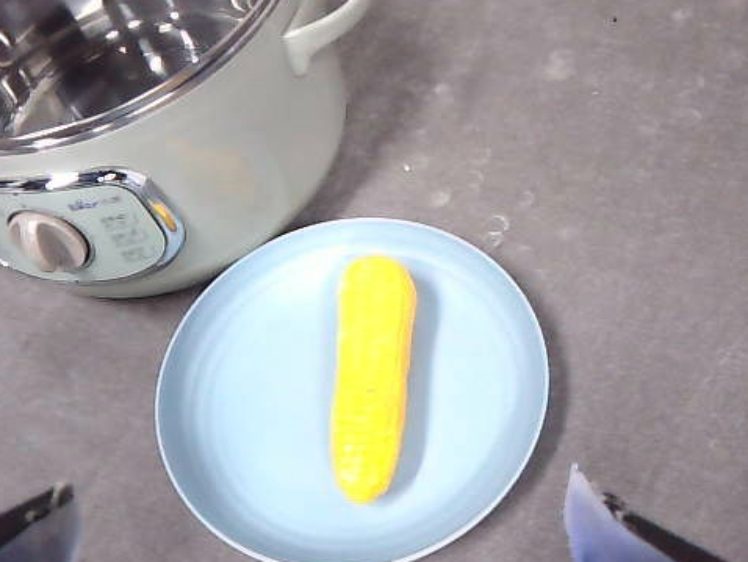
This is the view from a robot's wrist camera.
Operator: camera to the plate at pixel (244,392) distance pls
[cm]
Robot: 38.4
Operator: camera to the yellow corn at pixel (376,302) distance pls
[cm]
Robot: 35.6
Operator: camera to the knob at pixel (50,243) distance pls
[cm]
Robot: 35.4
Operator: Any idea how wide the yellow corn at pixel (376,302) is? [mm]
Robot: 34
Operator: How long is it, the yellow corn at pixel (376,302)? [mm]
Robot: 128
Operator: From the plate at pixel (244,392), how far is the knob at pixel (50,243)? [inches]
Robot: 4.9
